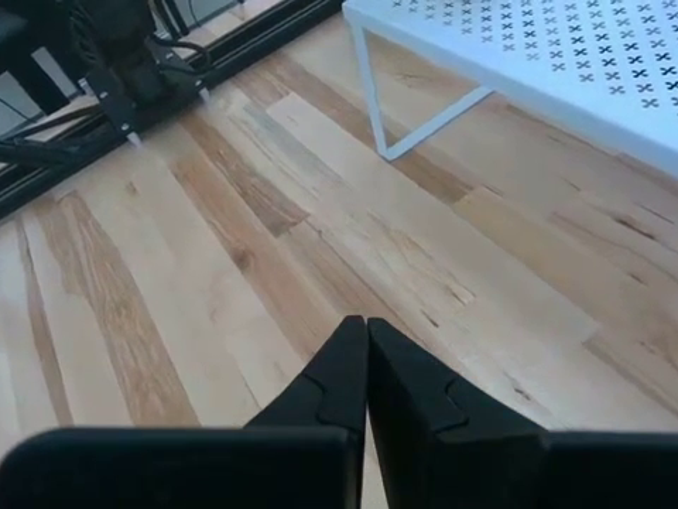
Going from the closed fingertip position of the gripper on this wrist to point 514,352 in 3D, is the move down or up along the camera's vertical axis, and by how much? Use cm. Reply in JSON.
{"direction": "down", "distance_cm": 4.7}

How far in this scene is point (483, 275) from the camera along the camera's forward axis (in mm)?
353

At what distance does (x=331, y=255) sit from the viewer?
0.398m

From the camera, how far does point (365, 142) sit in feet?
1.558

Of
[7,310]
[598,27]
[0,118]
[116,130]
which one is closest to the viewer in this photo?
[598,27]

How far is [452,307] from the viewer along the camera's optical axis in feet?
1.125

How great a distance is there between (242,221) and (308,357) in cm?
16.7

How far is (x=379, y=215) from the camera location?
412mm

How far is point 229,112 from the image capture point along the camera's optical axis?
0.567m

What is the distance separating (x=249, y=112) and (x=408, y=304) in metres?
0.335

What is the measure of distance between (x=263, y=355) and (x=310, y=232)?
0.122 m

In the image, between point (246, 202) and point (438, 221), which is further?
point (246, 202)

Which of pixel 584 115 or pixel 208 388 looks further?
pixel 208 388

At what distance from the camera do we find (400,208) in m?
0.411

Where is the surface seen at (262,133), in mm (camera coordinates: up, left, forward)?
(138, 89, 525)

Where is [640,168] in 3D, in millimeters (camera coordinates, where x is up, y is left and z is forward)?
(69, -243, 377)

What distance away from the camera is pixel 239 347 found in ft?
1.195

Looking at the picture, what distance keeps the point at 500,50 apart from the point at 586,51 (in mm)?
43

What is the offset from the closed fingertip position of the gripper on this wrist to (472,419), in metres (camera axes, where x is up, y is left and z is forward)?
(-0.002, -0.011, -0.049)

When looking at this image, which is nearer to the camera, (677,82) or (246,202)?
(677,82)

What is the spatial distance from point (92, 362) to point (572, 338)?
37.9 centimetres

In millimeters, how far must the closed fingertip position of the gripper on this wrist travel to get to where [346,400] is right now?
45

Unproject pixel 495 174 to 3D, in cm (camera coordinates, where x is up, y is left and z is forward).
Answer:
(7.0, -13.6, 40.9)

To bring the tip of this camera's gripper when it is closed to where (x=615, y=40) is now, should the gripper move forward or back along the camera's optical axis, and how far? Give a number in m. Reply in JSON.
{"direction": "forward", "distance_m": 0.131}

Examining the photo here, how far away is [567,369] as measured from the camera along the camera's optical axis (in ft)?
0.980

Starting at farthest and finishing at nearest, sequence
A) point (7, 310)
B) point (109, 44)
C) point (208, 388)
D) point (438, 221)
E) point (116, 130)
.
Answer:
point (116, 130), point (109, 44), point (7, 310), point (438, 221), point (208, 388)

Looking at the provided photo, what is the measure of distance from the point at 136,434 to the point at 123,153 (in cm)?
61.0
